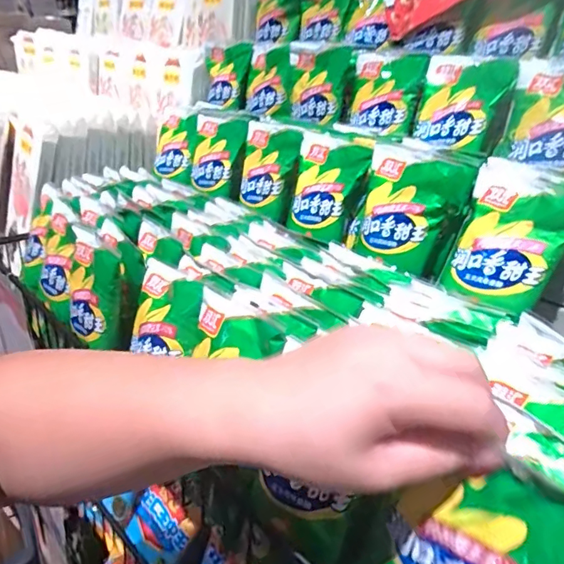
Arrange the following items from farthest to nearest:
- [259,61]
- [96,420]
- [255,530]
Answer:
[259,61] > [255,530] > [96,420]

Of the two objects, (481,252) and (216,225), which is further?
(216,225)

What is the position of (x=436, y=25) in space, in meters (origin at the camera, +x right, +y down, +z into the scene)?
(0.208, -0.346, 0.639)

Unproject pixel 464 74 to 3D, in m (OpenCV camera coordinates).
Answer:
(0.220, -0.250, 0.571)

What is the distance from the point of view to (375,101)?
0.64m

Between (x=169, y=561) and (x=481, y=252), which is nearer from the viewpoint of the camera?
(x=481, y=252)

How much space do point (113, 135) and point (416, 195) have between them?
0.55 meters

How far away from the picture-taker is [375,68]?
0.65 meters

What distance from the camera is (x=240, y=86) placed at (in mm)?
799

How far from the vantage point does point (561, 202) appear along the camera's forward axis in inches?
17.01

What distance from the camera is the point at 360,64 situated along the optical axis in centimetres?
65.5

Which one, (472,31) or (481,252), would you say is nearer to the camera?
(481,252)

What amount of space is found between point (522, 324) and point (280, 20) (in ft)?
2.22

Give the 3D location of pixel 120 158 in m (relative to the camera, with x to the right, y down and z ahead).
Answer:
(-0.282, -0.215, 0.826)

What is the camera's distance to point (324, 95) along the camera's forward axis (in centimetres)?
66.9

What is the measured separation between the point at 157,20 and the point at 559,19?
86.2cm

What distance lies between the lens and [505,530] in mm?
223

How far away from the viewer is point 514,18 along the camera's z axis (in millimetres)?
586

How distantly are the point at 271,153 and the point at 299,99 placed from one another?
0.376 feet

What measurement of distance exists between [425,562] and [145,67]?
990 millimetres

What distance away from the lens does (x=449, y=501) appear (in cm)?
24.4

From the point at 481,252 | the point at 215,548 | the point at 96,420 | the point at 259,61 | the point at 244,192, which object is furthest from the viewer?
the point at 259,61

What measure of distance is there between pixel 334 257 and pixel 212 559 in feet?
1.30
